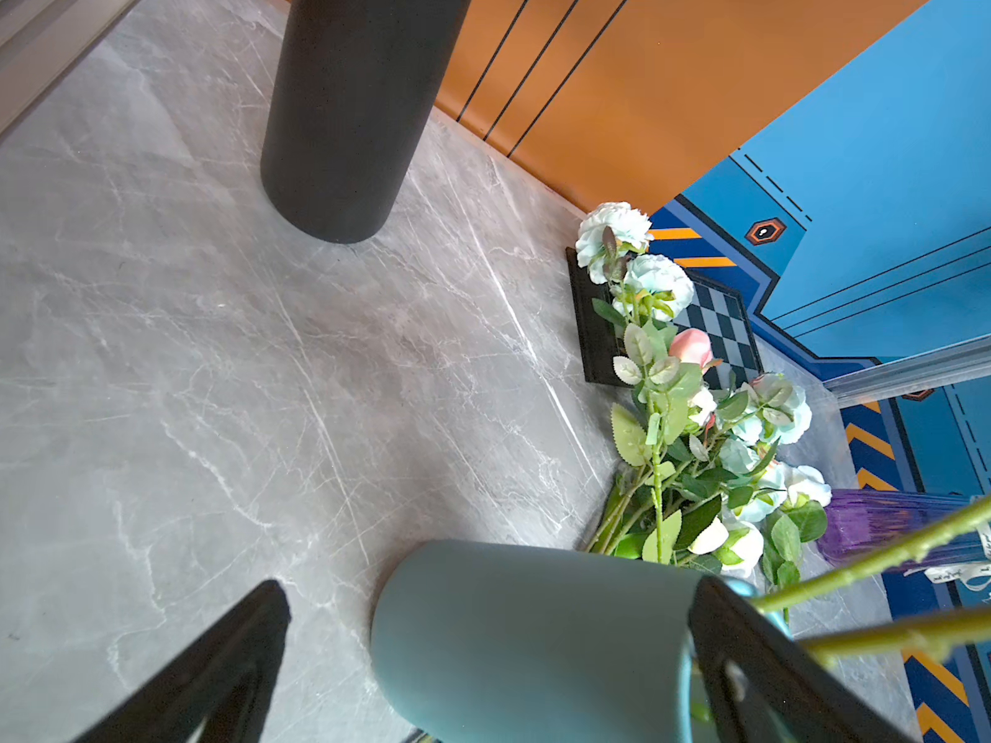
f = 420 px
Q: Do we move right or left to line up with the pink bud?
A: Right
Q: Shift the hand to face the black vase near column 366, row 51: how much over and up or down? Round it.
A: Left by 3 inches; up by 5 inches
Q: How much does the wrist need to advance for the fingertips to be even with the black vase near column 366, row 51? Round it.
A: 8 inches
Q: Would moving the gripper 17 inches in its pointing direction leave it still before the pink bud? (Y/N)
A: N
